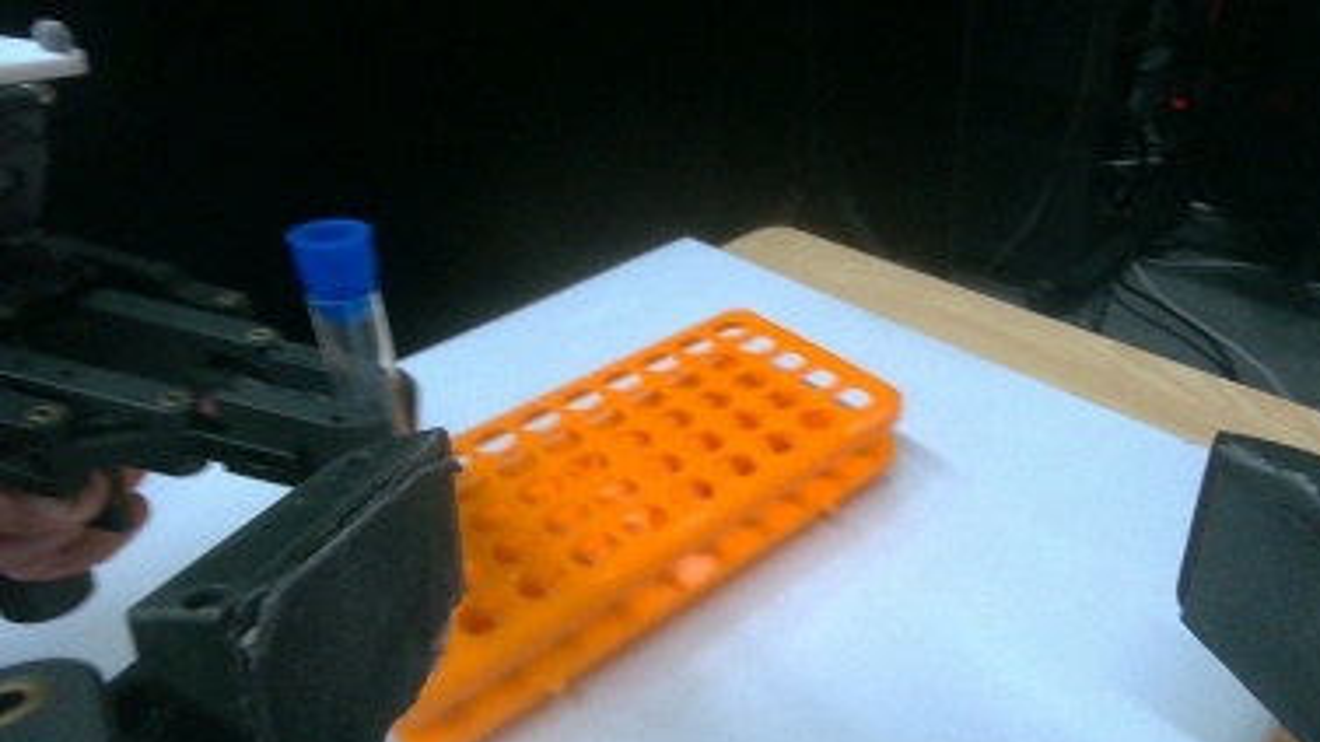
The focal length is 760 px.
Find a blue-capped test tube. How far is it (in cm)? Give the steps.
Pixel: (330, 250)
Endpoints: (325, 222), (365, 407)
Span in pixels = √((365 - 325)² + (407 - 222)²) = 189 px
True span ≈ 4.4 cm
Distance from the camera = focal length · true span / span in pixels = 760 · 4.4 / 189 = 17.7 cm
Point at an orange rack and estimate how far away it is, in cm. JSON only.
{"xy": [645, 477], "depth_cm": 31.2}
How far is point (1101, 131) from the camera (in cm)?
142.2
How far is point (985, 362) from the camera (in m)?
0.44
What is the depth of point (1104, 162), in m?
1.57
